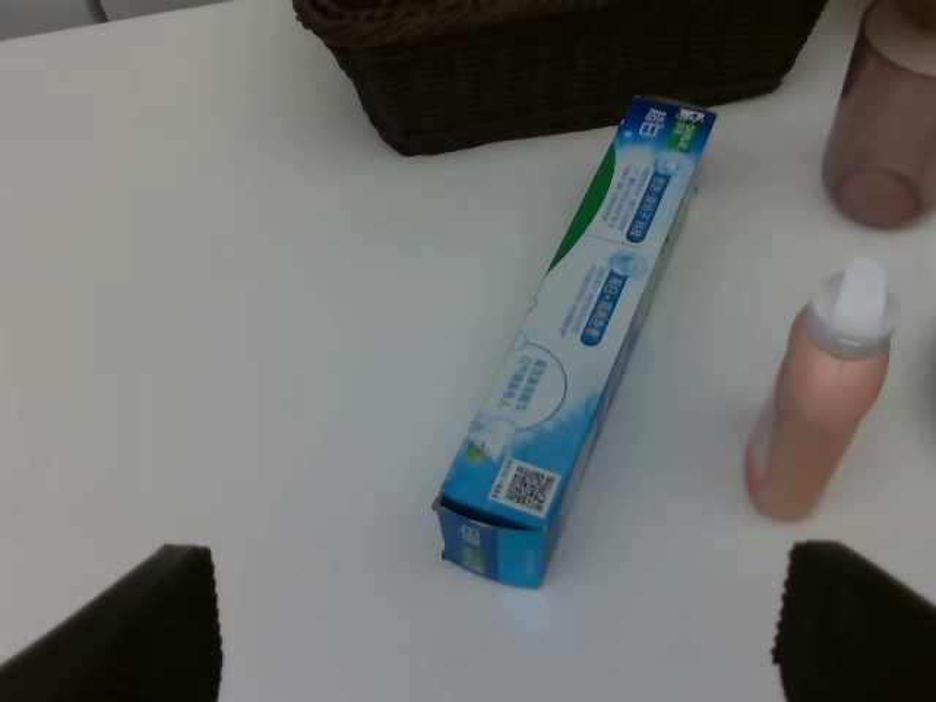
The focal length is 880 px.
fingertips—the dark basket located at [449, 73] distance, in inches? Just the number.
14.5
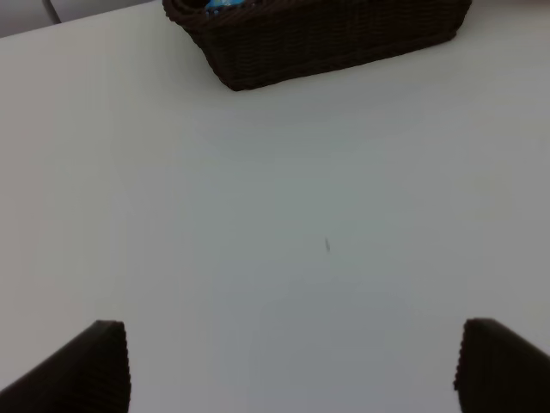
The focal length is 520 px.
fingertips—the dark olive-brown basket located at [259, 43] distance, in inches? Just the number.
14.8
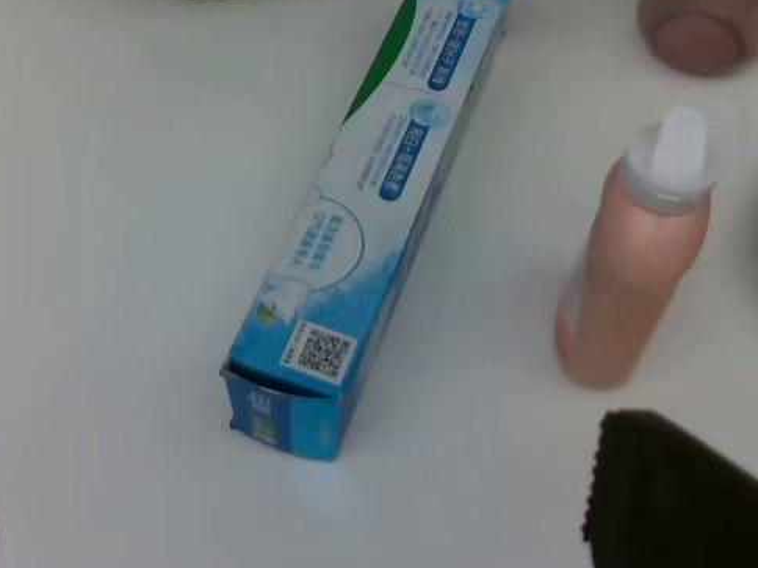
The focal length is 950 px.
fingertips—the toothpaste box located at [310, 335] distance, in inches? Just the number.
7.7
